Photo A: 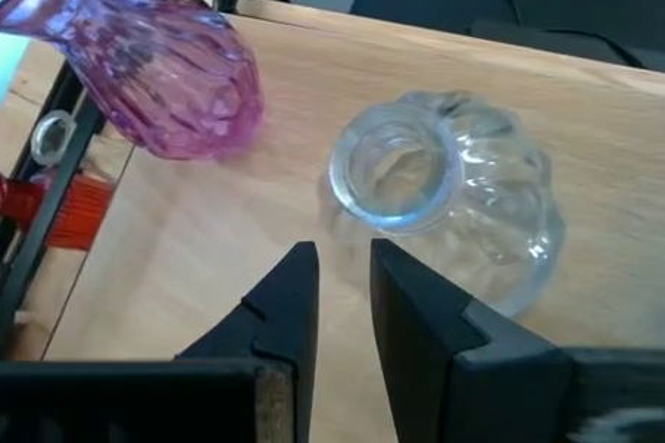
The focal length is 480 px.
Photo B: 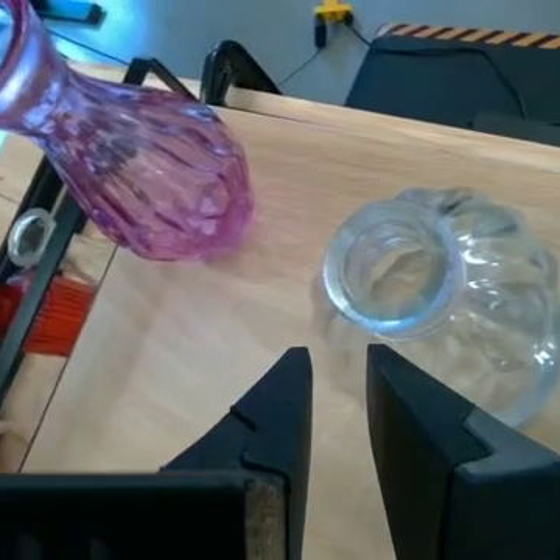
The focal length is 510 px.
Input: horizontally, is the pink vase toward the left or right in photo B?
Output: left
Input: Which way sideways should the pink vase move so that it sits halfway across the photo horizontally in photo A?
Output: right
